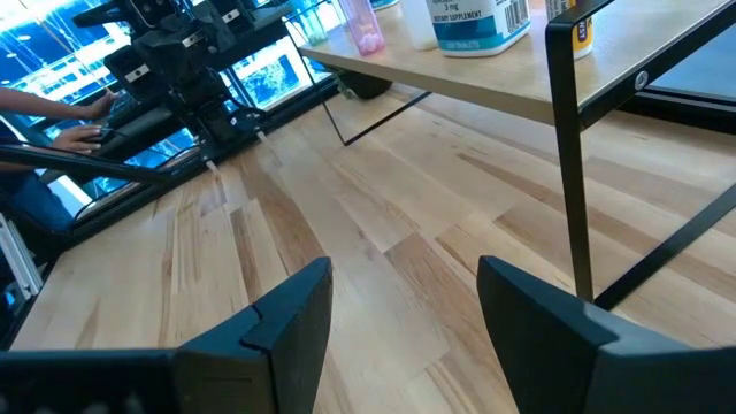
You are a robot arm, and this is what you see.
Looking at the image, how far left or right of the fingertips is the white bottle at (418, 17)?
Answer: right 0.02 metres
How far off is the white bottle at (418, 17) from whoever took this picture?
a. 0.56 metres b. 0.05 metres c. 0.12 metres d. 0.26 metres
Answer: d.
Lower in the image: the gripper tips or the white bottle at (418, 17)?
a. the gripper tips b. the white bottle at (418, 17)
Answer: a.
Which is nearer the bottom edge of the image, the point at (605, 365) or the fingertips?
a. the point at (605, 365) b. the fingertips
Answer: a.
